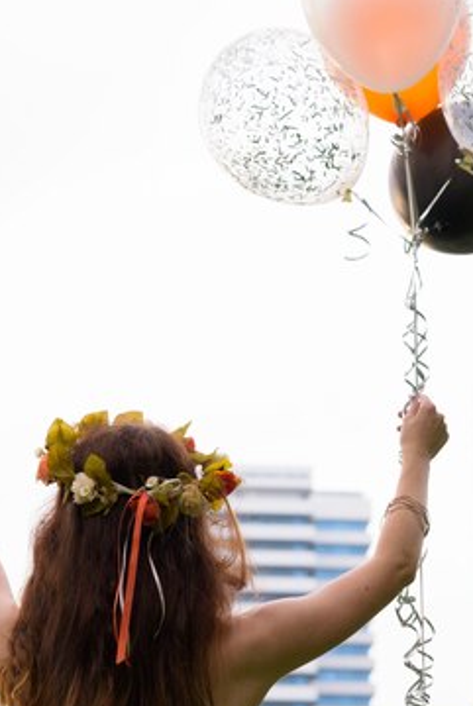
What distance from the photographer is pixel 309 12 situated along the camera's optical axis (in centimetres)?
319

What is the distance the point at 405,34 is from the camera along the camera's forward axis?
10.1 ft

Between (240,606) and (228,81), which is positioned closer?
(240,606)

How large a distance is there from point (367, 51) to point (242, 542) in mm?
1315

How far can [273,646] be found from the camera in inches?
79.6

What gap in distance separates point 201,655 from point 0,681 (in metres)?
0.33

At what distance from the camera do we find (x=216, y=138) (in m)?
3.33

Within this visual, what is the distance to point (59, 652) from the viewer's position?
6.95 feet

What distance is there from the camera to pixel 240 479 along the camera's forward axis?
231 centimetres

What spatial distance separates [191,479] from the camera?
84.4 inches

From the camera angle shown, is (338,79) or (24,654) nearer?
(24,654)

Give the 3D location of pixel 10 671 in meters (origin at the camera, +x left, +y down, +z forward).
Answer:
(0.34, 0.47, 2.17)

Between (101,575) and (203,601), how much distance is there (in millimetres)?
156

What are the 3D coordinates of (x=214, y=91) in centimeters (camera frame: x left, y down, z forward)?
(5, -59, 333)

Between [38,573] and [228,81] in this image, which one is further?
[228,81]

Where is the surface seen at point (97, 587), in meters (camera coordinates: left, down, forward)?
(0.20, 0.34, 2.12)

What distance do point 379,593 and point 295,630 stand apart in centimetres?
13

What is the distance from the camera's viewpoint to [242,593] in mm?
2222

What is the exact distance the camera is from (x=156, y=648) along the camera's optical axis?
81.5 inches

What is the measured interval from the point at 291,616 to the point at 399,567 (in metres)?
0.19

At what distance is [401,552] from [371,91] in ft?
4.73
